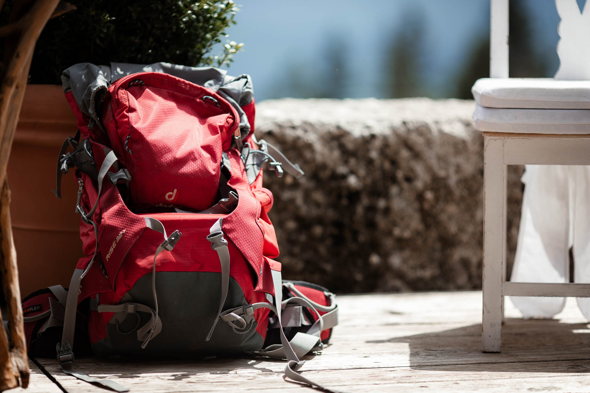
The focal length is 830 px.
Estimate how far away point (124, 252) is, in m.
1.361
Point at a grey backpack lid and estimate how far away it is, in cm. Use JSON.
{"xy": [104, 76], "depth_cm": 153.6}
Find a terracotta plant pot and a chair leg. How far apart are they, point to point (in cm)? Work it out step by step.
Terracotta plant pot: at (36, 196), depth ≈ 166.1 cm
Chair leg: at (493, 241), depth ≈ 152.6 cm
Offset across the image ≈ 88.8 cm
Depth offset = 166.1 − 152.6 = 13.5 cm
Straight-line distance = √(offset across the image² + depth offset²) = √(88.8² + 13.5²) = 89.8 cm
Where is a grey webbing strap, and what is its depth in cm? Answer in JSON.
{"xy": [74, 298], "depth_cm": 139.9}
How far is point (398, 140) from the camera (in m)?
2.224
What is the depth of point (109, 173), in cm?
142.4
